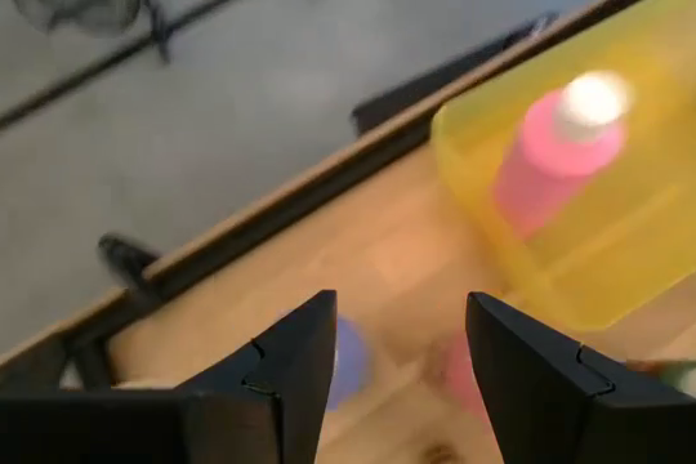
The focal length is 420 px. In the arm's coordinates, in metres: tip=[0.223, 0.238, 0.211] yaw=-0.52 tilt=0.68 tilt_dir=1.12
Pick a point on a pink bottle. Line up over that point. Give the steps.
Pink bottle: pixel (571, 133)
Spot straight below the gripper: (392, 355)
Offset right in the picture ≈ 0.088 m
Offset up in the picture ≈ 0.095 m
Picture right, in the arm's axes = (cos(yaw), sin(yaw)) = (cos(-0.52), sin(-0.52)) = (0.868, -0.497)
Picture up, in the arm's axes = (-sin(yaw), cos(yaw)) = (0.497, 0.868)
Move = offset right * picture right + offset up * picture up = 0.088 * (0.868, -0.497) + 0.095 * (0.497, 0.868) = (0.124, 0.039) m
Goal = tip + move = (0.223, 0.238) + (0.124, 0.039) = (0.347, 0.277) m
Distance to move = sqrt(0.124^2 + 0.039^2) = 0.130 m
Lined up to begin with (within 0.02 m)? 0.130 >= 0.02, so no
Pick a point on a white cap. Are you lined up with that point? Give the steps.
White cap: pixel (594, 103)
Spot straight below the gripper: (392, 355)
Offset right in the picture ≈ 0.095 m
Offset up in the picture ≈ 0.103 m
Picture right, in the arm's axes = (cos(yaw), sin(yaw)) = (cos(-0.52), sin(-0.52)) = (0.868, -0.497)
Picture up, in the arm's axes = (-sin(yaw), cos(yaw)) = (0.497, 0.868)
Move = offset right * picture right + offset up * picture up = 0.095 * (0.868, -0.497) + 0.103 * (0.497, 0.868) = (0.134, 0.042) m
Goal = tip + move = (0.223, 0.238) + (0.134, 0.042) = (0.357, 0.280) m
Distance to move = sqrt(0.134^2 + 0.042^2) = 0.140 m
Lined up (within 0.02 m)? 0.140 >= 0.02, so no
